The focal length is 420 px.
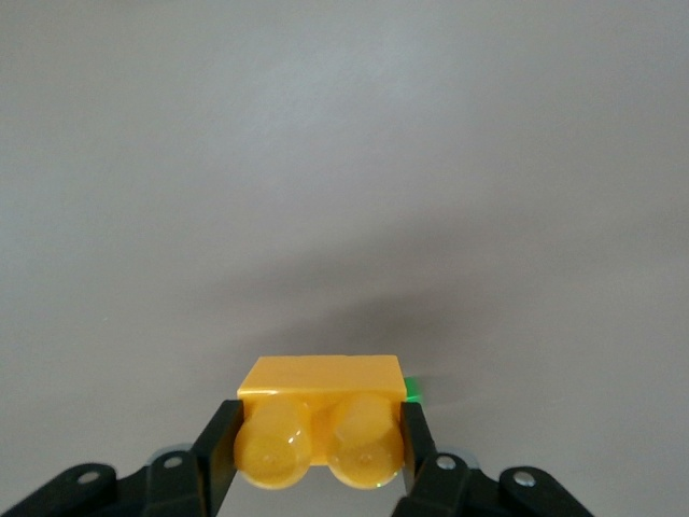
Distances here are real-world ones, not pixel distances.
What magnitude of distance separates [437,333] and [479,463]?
0.526ft

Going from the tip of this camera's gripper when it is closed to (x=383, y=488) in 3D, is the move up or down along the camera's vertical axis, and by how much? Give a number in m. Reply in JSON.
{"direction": "down", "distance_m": 0.183}

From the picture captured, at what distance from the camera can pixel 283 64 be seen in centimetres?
35.3

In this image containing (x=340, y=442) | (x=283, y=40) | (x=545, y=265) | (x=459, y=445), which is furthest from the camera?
(x=459, y=445)

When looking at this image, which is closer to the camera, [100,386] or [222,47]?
[222,47]

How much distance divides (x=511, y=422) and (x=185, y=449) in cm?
40.0

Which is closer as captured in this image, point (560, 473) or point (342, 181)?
point (342, 181)

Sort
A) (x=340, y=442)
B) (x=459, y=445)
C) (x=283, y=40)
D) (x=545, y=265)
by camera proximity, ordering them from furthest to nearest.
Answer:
(x=459, y=445), (x=545, y=265), (x=283, y=40), (x=340, y=442)

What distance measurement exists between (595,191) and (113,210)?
442 mm

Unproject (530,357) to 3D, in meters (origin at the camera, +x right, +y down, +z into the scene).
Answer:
(0.183, 0.094, 0.417)

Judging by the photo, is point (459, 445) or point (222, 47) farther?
point (459, 445)

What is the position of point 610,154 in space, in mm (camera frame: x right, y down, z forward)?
(238, -98, 373)

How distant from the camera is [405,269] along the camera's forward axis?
39.4 cm

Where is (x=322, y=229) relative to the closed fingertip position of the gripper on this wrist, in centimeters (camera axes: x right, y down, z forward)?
(-1.3, -9.3, 22.0)

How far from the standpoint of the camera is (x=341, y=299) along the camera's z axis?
1.312ft

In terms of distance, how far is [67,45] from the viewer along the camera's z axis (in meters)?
0.35

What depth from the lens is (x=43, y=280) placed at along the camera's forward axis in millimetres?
391

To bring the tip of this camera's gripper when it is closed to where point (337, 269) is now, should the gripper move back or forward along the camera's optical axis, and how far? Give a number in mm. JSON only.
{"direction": "forward", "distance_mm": 229}

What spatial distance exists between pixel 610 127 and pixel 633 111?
2.3 centimetres

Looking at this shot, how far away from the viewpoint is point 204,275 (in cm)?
39.2

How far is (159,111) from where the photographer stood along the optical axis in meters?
0.36

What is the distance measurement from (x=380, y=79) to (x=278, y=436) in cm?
31.1

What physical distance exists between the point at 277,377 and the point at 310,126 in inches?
10.20

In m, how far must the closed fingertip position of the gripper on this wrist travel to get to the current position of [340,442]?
0.02

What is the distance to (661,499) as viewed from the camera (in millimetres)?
460

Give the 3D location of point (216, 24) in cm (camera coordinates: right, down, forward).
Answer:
(-10.9, -19.9, 34.5)

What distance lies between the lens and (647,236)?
391 millimetres
